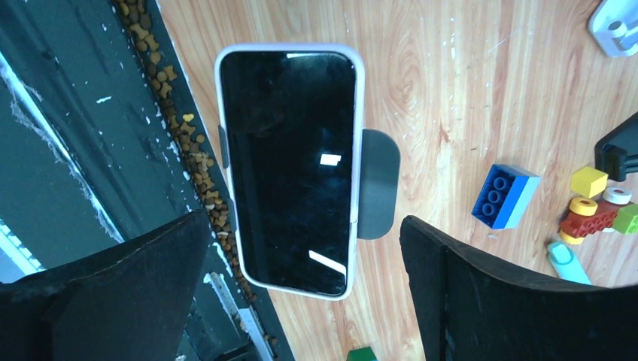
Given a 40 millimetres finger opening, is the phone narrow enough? no
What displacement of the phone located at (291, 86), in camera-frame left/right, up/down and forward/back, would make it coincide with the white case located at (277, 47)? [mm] 6 left, 17 up, 6 back
